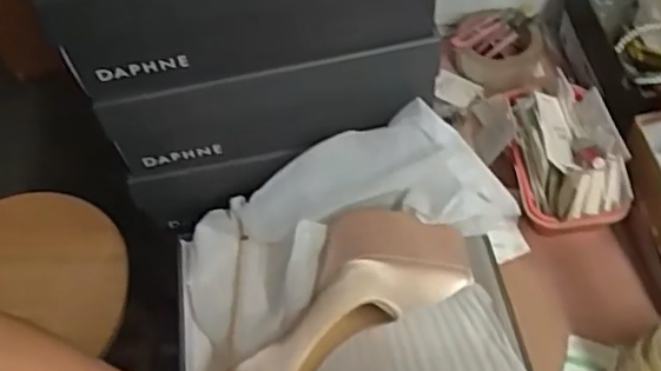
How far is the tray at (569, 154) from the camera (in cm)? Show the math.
Edges: (560, 74), (559, 231)
Physical size ≈ 15.8 cm
Size in the image = sqrt((560 - 559)^2 + (231 - 74)^2) = 157 px
Focal length ≈ 710 px
Depth = focal length * physical size / size in the image = 710 * 15.8 / 157 = 71.5 cm
